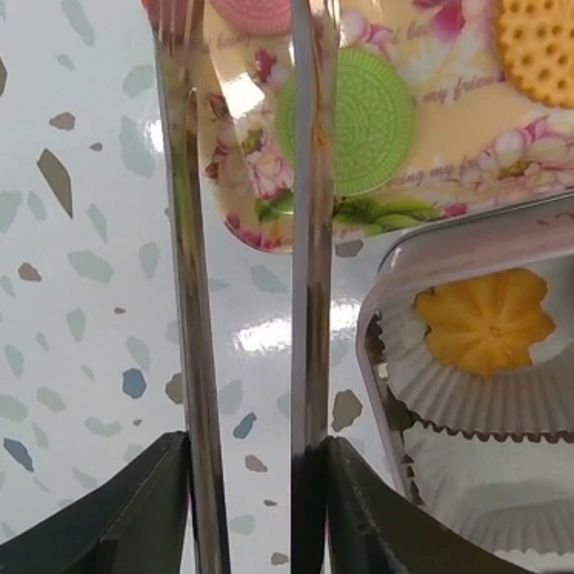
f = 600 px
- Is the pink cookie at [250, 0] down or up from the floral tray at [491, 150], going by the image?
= up
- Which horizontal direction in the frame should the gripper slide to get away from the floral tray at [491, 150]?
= left
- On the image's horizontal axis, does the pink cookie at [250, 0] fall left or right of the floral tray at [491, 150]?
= left
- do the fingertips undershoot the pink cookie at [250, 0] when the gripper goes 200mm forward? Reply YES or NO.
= NO
